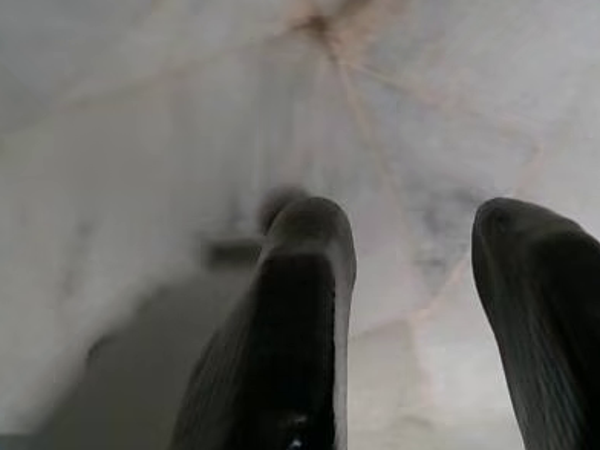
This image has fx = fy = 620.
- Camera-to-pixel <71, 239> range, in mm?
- 693 mm.
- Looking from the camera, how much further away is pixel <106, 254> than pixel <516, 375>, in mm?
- 606 mm.
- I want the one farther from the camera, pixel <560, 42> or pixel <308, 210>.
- Pixel <560, 42>.
